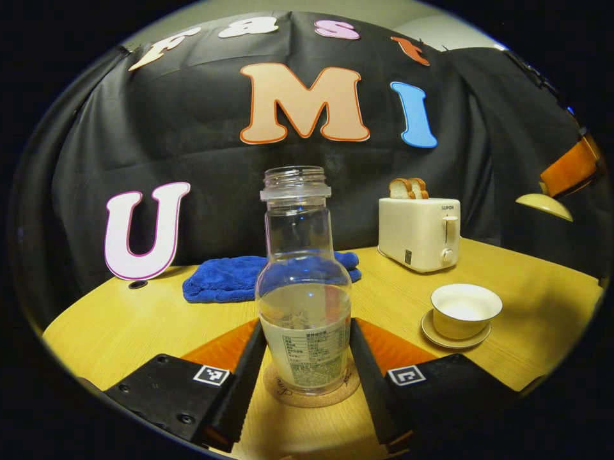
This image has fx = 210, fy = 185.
Q1. What distance is there between the folded blue cloth @ (226,278) and the surface at (311,264) (cm)? Just the number.
A1. 28.9

Q2. The folded blue cloth @ (226,278) vs the white teacup @ (466,310): is the first one farther from the camera?
A2. yes

Q3. Need depth of the white toaster @ (419,233) from the camera. [cm] Just the number.
A3. 34.7

Q4. Estimate how far from the lens the surface at (176,362) is. [cm] Just the number.
A4. 5.9

Q5. Please compare the surface at (311,264) and the surface at (368,196) and say which is nearer to the camera.
A5. surface at (311,264)

